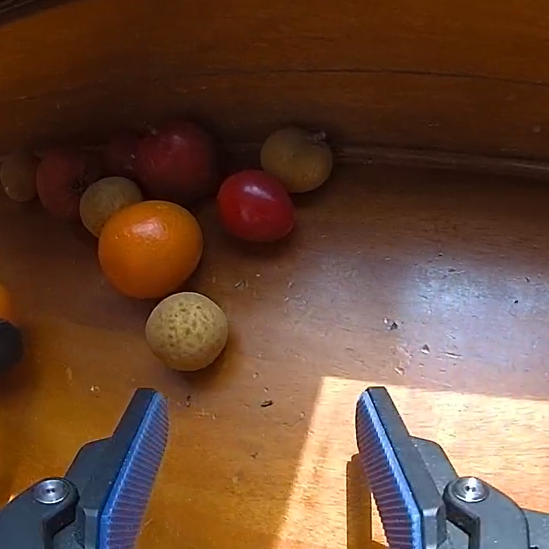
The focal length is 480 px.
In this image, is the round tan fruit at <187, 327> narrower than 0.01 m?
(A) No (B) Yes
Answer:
(A)
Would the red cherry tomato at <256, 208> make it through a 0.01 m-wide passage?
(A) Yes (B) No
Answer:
(B)
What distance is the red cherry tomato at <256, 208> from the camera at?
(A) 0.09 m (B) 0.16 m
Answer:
(B)
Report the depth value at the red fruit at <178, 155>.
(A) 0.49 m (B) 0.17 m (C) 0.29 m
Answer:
(B)
